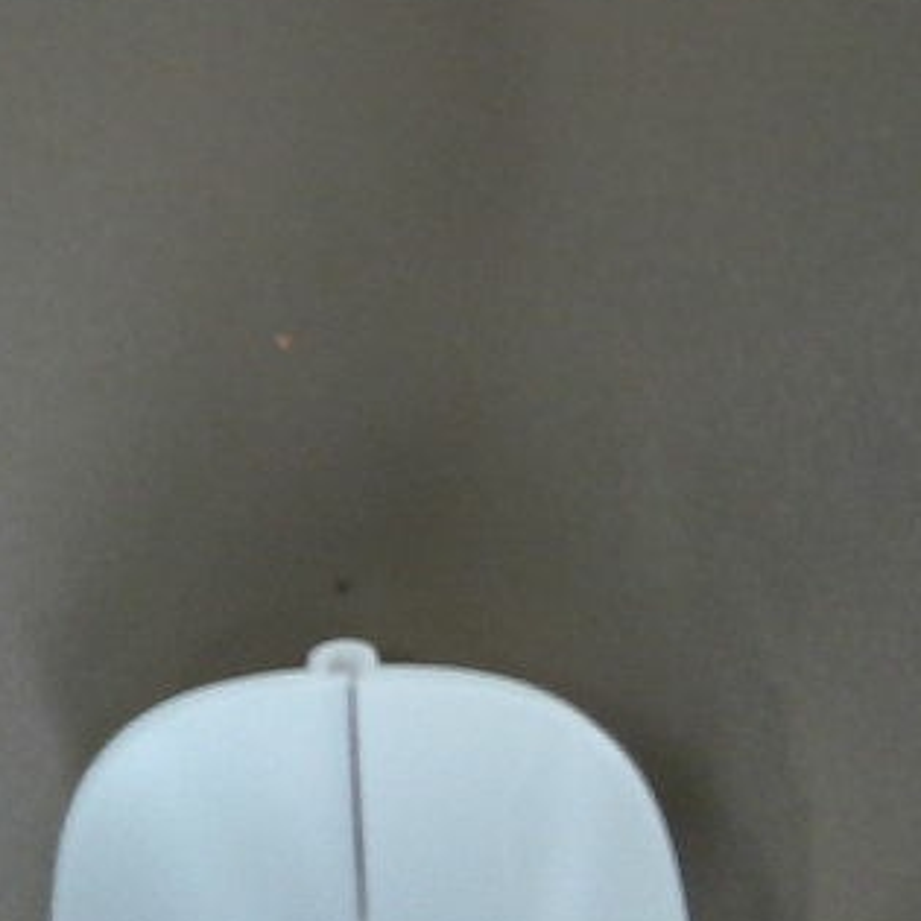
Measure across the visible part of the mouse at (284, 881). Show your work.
Real size ≈ 5.2 cm
Edges: (54, 881), (679, 881)
Apparent size = 679 - 54 = 625 px
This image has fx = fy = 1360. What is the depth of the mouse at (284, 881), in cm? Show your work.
Distance from the camera = focal length * real size / apparent size = 1360 * 5.2 / 625 = 11.3 cm
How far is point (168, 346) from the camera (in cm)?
12.8
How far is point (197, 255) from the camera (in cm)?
12.5
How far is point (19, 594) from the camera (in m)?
0.138
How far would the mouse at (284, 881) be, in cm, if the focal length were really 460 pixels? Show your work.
Distance from the camera = focal length * real size / apparent size = 460 * 5.2 / 625 = 3.8 cm
